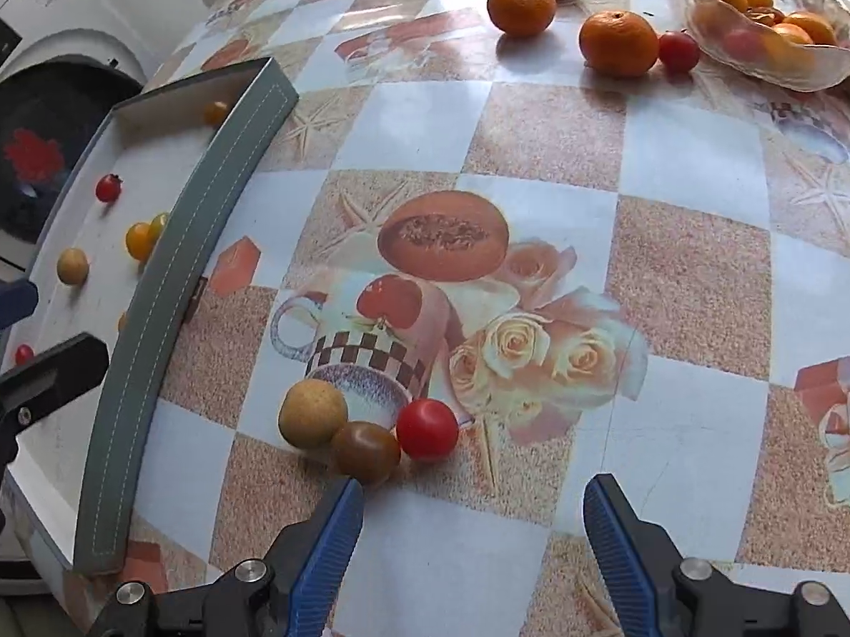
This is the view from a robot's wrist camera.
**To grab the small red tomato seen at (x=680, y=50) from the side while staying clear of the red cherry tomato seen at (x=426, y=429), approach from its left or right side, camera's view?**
right

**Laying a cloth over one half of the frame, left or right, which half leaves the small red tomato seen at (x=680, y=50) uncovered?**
left

